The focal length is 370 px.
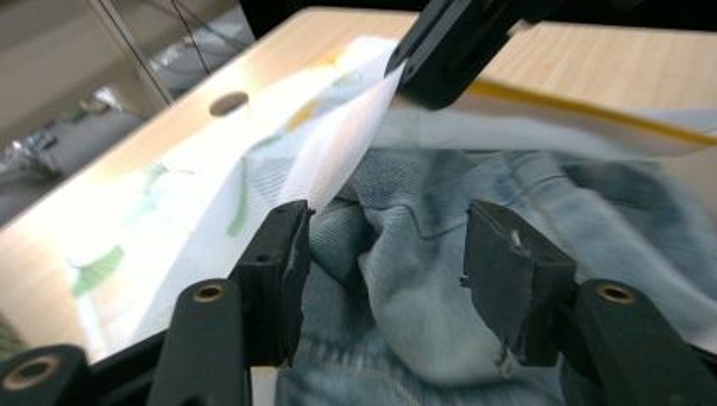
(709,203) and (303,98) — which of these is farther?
(303,98)

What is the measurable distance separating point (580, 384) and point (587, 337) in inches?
0.40

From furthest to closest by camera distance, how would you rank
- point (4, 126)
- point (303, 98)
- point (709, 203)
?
1. point (4, 126)
2. point (303, 98)
3. point (709, 203)

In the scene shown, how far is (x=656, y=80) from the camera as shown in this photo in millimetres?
323

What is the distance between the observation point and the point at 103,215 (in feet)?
1.134

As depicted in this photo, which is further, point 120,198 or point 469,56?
point 120,198

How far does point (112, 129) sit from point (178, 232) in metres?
1.954

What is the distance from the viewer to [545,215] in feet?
0.582

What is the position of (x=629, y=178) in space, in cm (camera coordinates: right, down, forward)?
(16.2, -1.5, 21.7)

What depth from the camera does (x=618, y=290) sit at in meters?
0.064

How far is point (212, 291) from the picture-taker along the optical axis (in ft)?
0.218

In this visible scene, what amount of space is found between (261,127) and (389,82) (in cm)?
28.9

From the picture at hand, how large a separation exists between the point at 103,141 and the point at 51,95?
54.6 centimetres

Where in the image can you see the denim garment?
[423, 279]

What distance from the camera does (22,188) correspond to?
5.415 feet

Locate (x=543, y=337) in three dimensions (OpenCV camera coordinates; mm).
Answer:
(36, 26, 72)

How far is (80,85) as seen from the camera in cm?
133.4

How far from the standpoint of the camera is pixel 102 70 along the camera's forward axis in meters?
1.364
